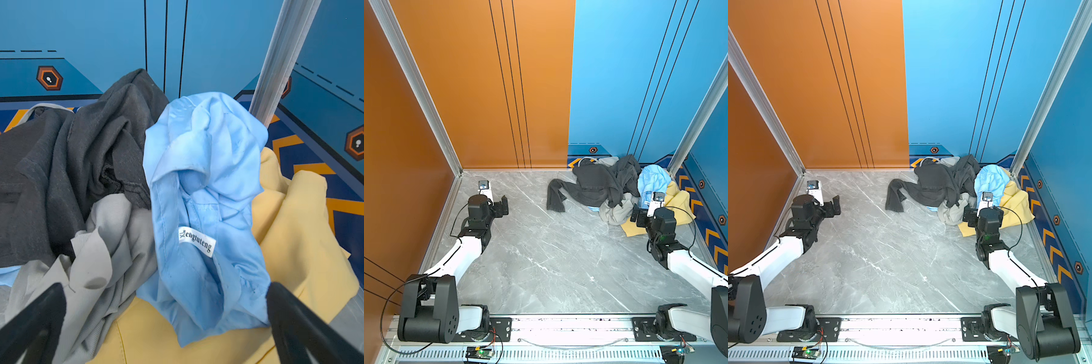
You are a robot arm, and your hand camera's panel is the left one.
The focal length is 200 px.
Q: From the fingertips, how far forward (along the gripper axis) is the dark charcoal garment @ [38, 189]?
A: 8.4cm
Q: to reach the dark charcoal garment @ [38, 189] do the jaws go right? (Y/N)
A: N
